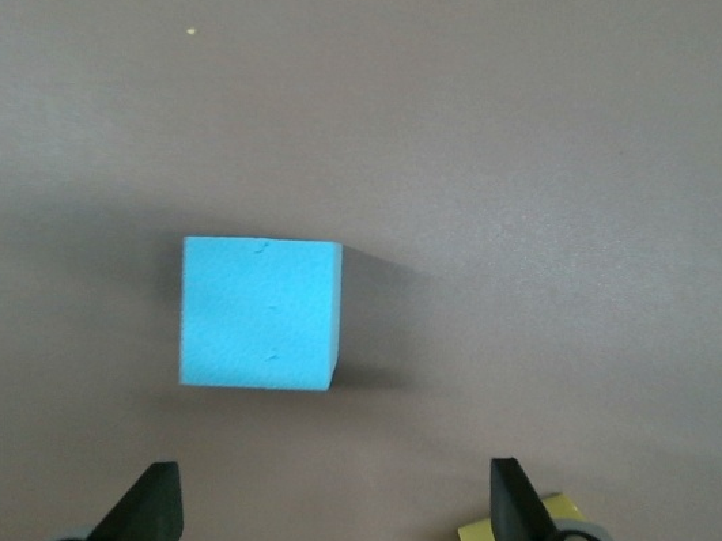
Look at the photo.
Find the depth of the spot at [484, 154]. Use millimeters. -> About 260 millimeters.
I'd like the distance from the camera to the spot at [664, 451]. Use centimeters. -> It's 26.5 centimeters away.
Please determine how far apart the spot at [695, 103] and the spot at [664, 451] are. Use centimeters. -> Somewhere around 17.7 centimeters.
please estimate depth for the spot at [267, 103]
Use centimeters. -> The depth is 26.1 centimeters.
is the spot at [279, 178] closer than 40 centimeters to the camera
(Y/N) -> Y
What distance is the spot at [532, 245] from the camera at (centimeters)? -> Somewhere near 26.2 centimeters.
